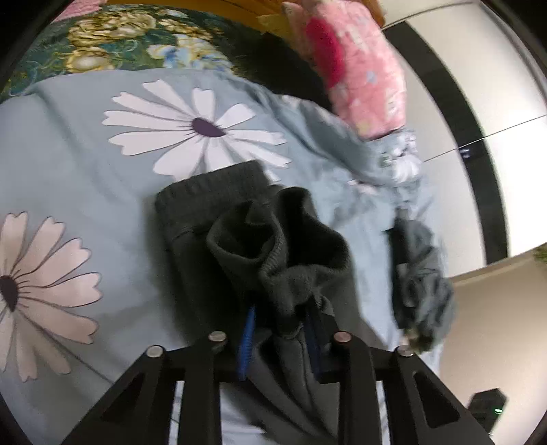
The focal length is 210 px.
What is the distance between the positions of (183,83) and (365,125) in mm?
351

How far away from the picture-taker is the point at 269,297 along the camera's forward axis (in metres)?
0.101

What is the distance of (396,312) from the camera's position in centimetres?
41.6

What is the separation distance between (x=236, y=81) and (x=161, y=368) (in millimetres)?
381

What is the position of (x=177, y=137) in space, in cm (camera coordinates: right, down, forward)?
(-10.9, -11.2, 19.6)

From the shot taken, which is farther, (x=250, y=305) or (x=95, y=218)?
(x=95, y=218)

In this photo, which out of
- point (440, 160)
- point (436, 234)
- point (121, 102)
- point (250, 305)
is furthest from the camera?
point (440, 160)

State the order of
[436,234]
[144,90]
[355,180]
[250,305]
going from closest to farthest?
[250,305] < [144,90] < [355,180] < [436,234]

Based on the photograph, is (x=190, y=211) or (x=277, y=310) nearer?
(x=277, y=310)

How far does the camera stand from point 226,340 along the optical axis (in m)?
0.076

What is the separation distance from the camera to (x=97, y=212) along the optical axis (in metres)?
0.124

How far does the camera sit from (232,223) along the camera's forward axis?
136mm

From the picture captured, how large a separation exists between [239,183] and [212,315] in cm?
10.1

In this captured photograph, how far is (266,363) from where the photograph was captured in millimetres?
126

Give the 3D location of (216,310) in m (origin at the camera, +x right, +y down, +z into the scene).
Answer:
(-0.040, 0.049, 0.134)

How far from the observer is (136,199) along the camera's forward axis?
0.152 m

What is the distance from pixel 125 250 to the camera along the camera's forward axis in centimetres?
13.6

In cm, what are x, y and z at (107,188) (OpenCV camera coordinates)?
(-14.4, -4.3, 13.4)

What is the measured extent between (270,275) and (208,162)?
17.5 centimetres

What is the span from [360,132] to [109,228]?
1.472ft

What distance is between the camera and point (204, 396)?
0.047 m

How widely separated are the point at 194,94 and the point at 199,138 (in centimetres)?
8.3
